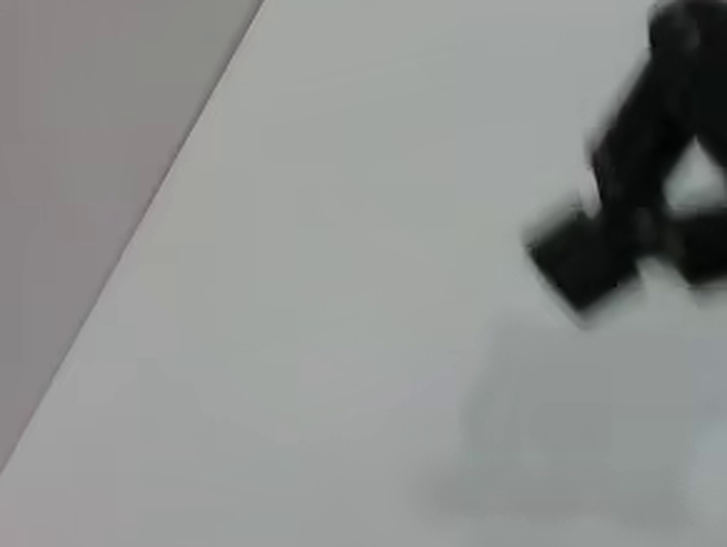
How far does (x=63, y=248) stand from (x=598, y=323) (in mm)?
194

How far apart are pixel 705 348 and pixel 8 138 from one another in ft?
0.802

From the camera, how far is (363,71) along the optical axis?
2.156 ft

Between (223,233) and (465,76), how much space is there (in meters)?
0.126

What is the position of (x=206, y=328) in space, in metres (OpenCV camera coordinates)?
(-0.059, 0.021, 0.564)

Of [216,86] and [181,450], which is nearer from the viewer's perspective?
[181,450]

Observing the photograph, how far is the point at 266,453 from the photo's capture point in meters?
0.516

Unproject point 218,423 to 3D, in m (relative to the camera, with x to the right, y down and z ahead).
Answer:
(-0.051, 0.053, 0.530)

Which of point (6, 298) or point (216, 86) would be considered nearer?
point (6, 298)

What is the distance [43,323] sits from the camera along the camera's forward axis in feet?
1.792

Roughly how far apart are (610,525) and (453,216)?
6.05 inches

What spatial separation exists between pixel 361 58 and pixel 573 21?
0.092 metres

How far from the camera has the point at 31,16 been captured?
0.518 m

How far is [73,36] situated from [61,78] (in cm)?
1.8

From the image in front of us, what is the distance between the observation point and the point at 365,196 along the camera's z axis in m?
0.599

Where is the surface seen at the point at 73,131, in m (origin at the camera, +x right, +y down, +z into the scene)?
(-0.106, -0.052, 0.553)

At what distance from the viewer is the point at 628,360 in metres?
0.516

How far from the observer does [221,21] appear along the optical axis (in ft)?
2.167

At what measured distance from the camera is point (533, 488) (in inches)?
19.13

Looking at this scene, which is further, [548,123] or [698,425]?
[548,123]

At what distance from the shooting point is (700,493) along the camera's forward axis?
473mm
